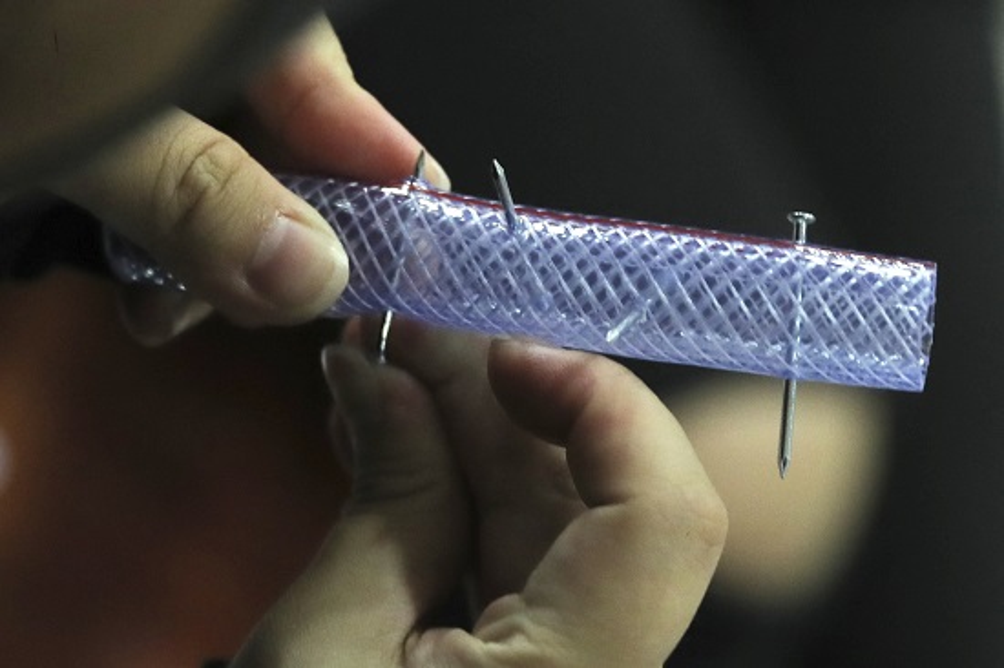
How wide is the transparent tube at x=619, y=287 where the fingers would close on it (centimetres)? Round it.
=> roughly 2 centimetres
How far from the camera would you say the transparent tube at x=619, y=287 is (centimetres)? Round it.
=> roughly 30 centimetres
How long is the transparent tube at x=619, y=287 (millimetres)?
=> roughly 130 millimetres
